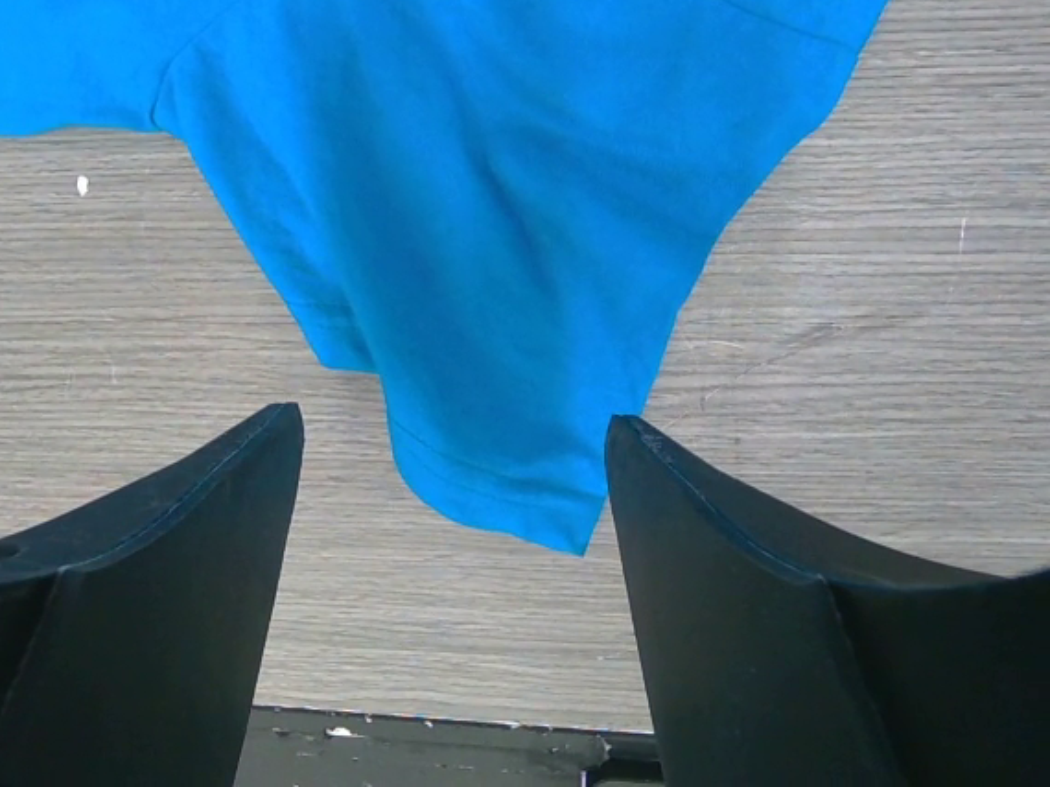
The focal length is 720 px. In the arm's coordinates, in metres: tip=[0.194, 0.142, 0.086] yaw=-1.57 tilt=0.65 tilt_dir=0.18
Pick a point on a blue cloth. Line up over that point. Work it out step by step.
Blue cloth: pixel (483, 124)
Where the gripper would land: (482, 354)
Offset right in the image ≈ -0.002 m
Offset up in the image ≈ 0.064 m
Image right, in the arm's axes = (cos(yaw), sin(yaw)) = (cos(-1.57), sin(-1.57)) = (0.001, -1.000)
Image up, in the arm's axes = (-sin(yaw), cos(yaw)) = (1.000, 0.001)
Move = offset right * image right + offset up * image up = -0.002 * (0.001, -1.000) + 0.064 * (1.000, 0.001) = (0.064, 0.002) m
New position = tip + move = (0.194, 0.142) + (0.064, 0.002) = (0.258, 0.144) m
Distance to move = sqrt(0.064^2 + 0.002^2) = 0.064 m
Lined up before the move (within 0.02 m)? 0.064 >= 0.02, so no
